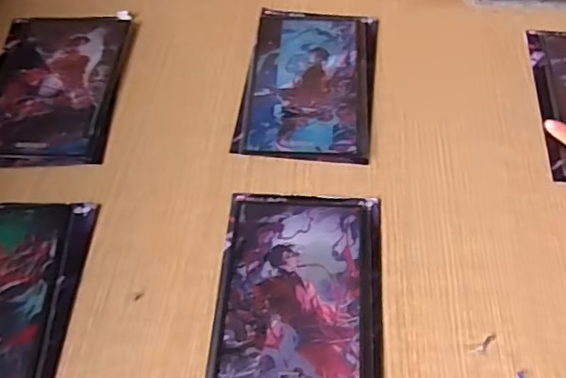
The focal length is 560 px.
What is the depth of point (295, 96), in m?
0.539
